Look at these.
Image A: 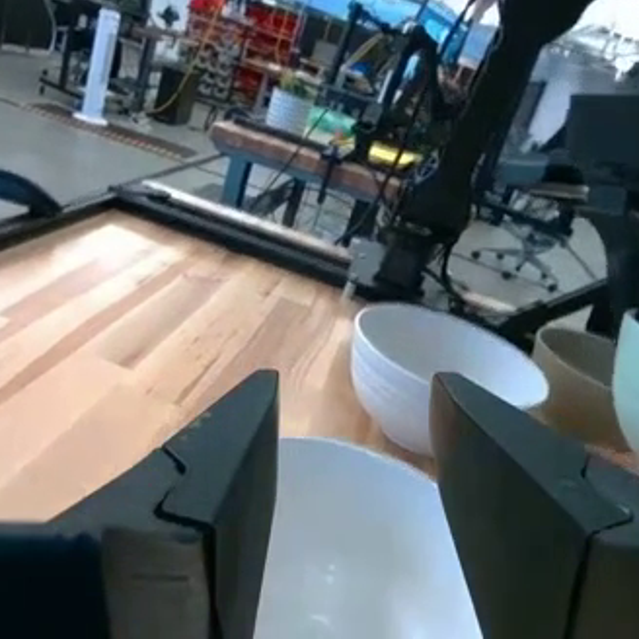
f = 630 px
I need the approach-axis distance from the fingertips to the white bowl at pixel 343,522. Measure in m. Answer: 0.157 metres
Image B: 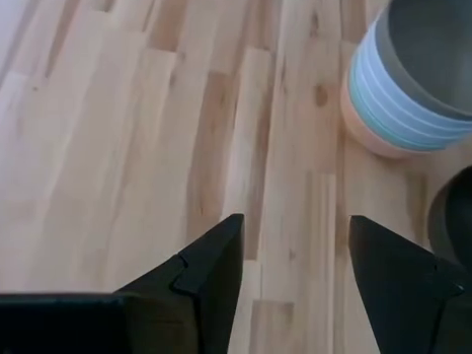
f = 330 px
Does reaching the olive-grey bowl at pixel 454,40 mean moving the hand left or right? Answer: right
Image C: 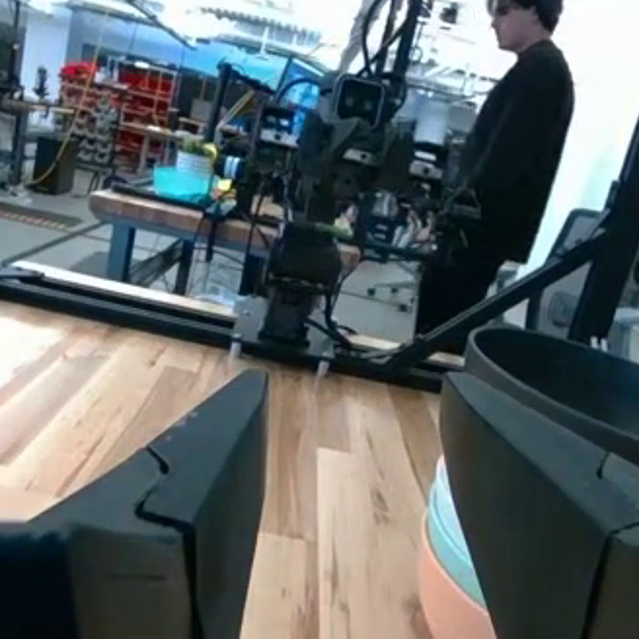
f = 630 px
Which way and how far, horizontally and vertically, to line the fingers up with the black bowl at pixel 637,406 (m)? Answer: 0.178 metres to the right; 0.128 metres down
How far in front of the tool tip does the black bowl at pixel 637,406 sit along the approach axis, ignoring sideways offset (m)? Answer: 0.220 metres
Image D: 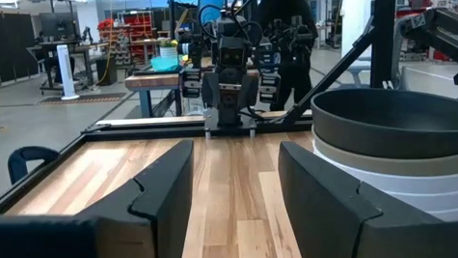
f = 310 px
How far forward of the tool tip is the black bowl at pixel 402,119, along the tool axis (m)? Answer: 0.220 metres
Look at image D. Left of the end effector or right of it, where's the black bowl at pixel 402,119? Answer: right
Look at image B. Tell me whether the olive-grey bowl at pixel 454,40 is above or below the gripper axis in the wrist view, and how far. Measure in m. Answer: 0.071 metres up
